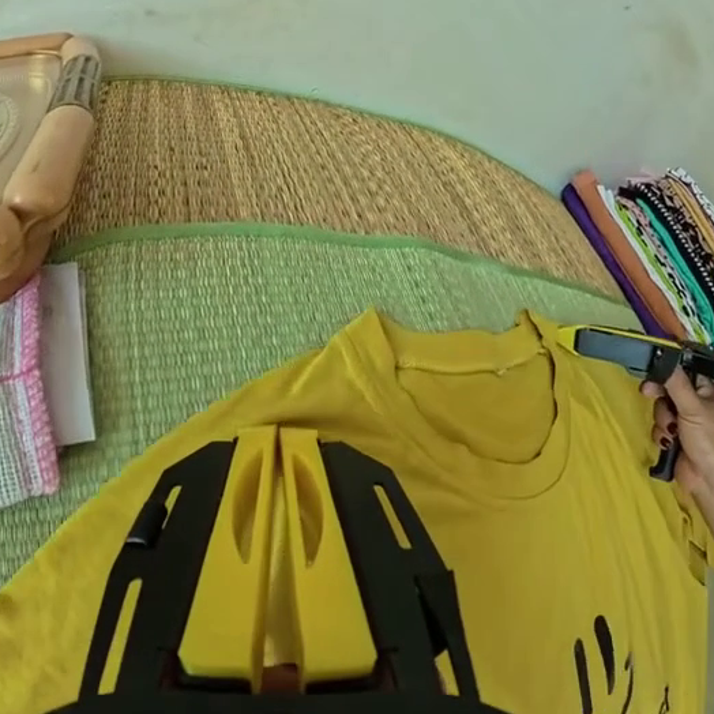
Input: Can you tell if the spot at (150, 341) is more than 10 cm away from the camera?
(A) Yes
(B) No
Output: (A)
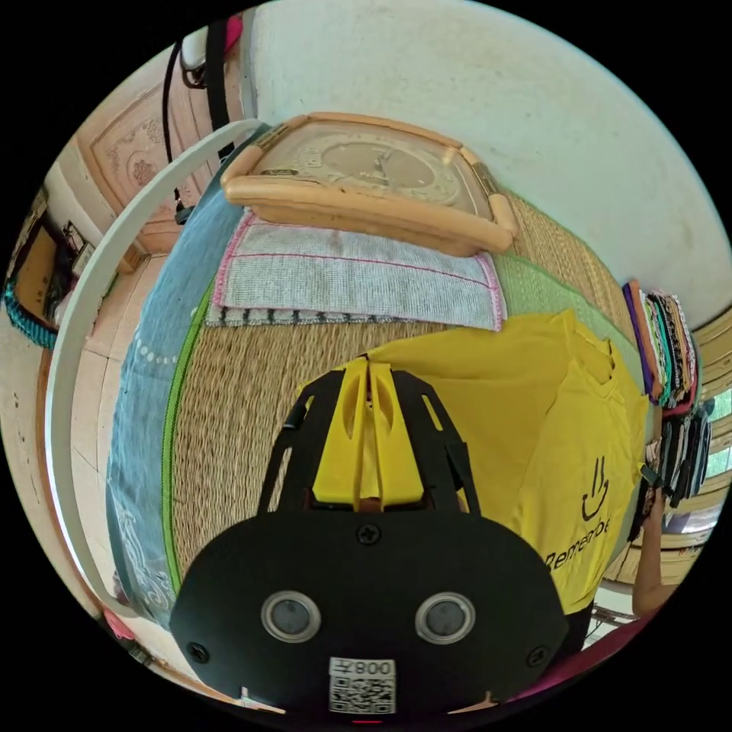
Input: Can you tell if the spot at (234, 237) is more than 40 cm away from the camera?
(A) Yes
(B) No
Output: (B)
